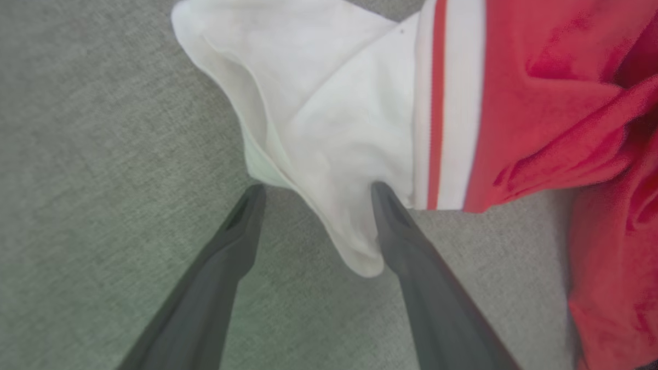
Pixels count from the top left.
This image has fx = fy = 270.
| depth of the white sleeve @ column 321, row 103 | 9.2cm |
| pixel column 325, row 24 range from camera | 9.9cm |
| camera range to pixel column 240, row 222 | 8.5cm |
